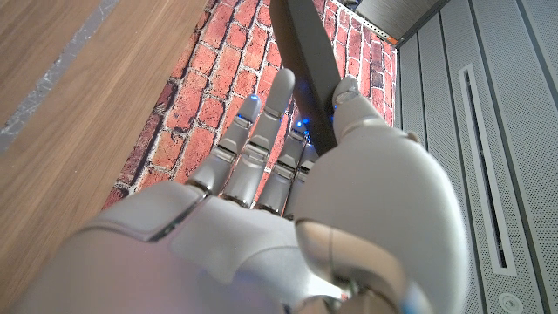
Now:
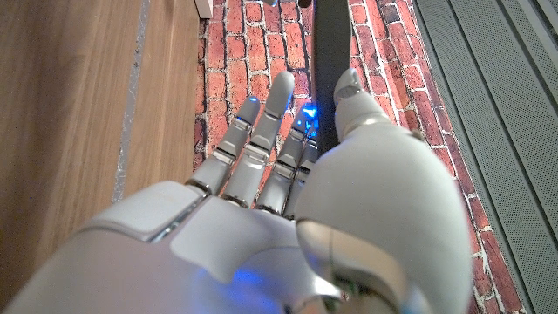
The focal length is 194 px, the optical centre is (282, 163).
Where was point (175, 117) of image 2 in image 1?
[145, 66]
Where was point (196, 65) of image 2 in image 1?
[191, 32]
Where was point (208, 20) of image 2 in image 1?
[220, 0]
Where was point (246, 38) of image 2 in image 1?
[250, 34]
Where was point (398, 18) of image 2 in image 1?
[381, 86]
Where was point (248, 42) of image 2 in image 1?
[251, 39]
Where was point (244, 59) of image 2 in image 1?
[240, 51]
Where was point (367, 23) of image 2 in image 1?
[357, 78]
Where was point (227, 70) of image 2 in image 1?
[220, 52]
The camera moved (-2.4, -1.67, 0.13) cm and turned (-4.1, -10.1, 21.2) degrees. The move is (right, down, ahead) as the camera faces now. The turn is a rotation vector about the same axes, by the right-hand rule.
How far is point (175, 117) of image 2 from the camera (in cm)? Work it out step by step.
In image 1: (145, 66)
Lens distortion: small, but non-square pixels can throw off triangulation
Depth by eye ≈ 44.6 cm
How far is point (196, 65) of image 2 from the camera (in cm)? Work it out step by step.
In image 1: (191, 32)
Lens distortion: small, but non-square pixels can throw off triangulation
Depth by eye ≈ 61.3 cm
